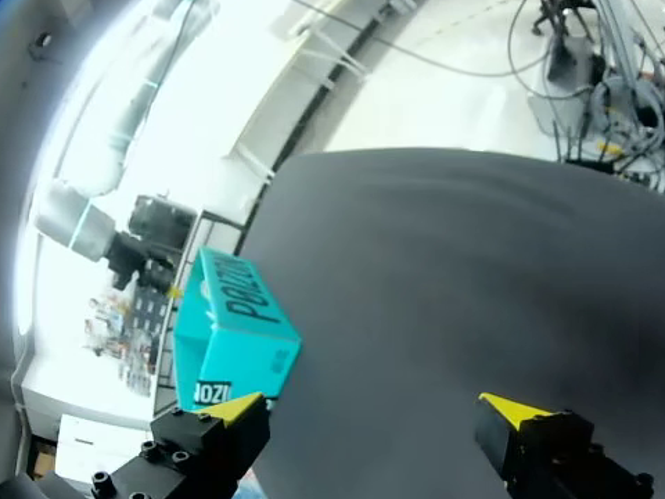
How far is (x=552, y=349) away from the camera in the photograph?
19.2 centimetres

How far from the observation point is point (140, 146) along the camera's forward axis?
90.90 inches

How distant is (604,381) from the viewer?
141 millimetres

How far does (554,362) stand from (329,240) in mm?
411

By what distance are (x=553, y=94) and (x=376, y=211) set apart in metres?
0.81

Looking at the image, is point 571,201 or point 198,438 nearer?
point 198,438

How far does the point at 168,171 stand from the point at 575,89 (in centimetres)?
308.4

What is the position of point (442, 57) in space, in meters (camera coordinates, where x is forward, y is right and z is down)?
(1.779, 0.760, -1.508)

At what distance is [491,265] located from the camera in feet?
0.90

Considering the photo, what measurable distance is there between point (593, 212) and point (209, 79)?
3.23 m

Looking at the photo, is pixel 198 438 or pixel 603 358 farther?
pixel 603 358

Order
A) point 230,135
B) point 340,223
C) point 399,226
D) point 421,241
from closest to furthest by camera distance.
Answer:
point 421,241 → point 399,226 → point 340,223 → point 230,135

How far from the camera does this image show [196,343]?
77.4cm

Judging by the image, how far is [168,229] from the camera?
2.35 metres

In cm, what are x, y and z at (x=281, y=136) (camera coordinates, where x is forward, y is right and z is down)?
(304.0, -58.0, -124.8)

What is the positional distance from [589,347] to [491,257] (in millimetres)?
140

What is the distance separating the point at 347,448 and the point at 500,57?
2074mm

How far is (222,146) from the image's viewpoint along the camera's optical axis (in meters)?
2.71

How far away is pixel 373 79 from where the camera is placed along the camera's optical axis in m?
2.44

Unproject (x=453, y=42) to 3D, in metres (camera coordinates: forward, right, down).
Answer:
(1.763, 0.865, -1.705)

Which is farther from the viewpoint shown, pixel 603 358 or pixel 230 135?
pixel 230 135

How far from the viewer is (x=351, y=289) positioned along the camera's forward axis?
1.427ft

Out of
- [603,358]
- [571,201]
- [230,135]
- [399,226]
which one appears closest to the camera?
[603,358]
